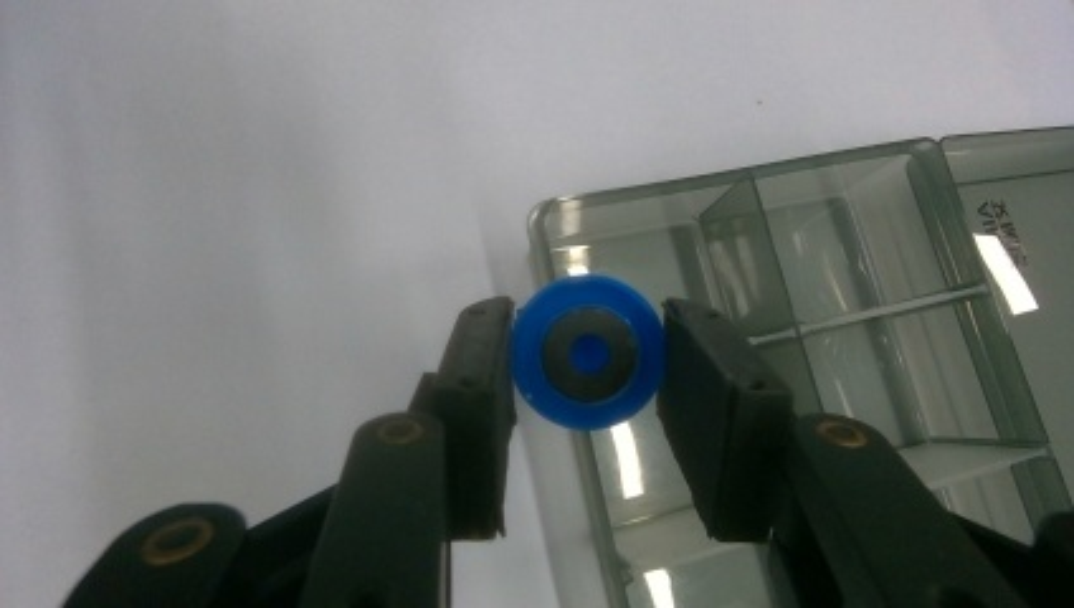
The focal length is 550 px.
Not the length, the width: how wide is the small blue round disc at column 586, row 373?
2.4cm
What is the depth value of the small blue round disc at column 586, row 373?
8.8cm
